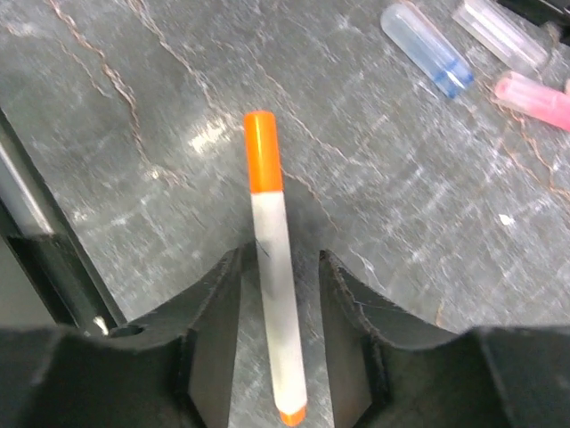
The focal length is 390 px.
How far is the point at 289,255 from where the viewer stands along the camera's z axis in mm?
150

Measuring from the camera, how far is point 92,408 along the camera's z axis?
0.04 metres

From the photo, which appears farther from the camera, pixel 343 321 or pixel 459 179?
pixel 459 179

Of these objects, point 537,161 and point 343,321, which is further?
point 537,161

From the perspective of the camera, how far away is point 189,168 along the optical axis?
0.496 ft

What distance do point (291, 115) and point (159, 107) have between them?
2.02 inches

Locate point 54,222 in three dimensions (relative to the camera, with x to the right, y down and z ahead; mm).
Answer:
(-88, 3, 147)

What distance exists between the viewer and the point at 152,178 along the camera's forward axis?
0.491 ft

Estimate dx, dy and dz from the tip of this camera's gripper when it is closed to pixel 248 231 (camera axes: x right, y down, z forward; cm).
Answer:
(-1.3, -1.0, 0.6)

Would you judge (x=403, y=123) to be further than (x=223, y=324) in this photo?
Yes

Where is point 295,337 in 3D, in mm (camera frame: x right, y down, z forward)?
(4, 49, 152)

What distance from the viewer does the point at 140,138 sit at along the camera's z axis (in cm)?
14.8

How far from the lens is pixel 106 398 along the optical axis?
0.142ft

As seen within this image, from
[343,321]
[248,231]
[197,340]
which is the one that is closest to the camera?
[197,340]

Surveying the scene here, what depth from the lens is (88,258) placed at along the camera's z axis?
0.488 ft

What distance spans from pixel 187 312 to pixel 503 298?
14.7 centimetres

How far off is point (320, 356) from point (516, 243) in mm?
99

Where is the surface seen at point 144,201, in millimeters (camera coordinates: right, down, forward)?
(-55, -5, 150)

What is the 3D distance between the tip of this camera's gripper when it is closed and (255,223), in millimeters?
17

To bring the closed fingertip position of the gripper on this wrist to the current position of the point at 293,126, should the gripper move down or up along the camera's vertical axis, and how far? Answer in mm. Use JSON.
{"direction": "up", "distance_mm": 52}

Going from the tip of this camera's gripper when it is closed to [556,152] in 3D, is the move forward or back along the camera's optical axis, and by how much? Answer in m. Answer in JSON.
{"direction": "forward", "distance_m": 0.019}

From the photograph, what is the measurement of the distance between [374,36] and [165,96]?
0.287ft

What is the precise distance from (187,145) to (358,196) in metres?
0.07

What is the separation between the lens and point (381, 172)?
160mm

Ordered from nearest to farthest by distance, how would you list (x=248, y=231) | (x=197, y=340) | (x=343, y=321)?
(x=197, y=340) < (x=343, y=321) < (x=248, y=231)

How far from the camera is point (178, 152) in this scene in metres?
0.15

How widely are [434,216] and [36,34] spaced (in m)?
0.17
